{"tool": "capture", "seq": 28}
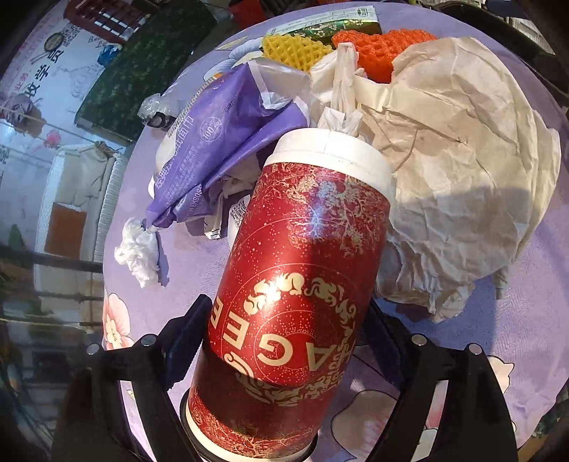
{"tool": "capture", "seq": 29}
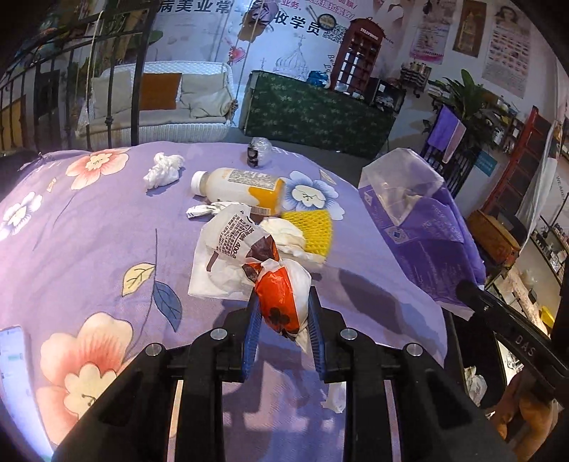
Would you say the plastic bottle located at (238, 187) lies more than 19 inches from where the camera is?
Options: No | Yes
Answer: No
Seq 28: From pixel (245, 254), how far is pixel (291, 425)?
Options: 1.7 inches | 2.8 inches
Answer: 2.8 inches
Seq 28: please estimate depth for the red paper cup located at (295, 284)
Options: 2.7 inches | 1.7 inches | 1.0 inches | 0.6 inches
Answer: 2.7 inches
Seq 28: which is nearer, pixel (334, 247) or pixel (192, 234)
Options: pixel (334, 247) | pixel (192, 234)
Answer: pixel (334, 247)
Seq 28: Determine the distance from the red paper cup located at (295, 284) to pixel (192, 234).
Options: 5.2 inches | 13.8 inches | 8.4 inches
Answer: 5.2 inches
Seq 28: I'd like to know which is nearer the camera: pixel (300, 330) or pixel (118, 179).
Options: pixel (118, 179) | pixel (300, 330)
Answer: pixel (300, 330)
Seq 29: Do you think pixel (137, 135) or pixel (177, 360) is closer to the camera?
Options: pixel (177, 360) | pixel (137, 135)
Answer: pixel (177, 360)
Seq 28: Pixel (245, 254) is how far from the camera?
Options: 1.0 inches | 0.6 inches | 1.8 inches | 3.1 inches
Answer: 3.1 inches
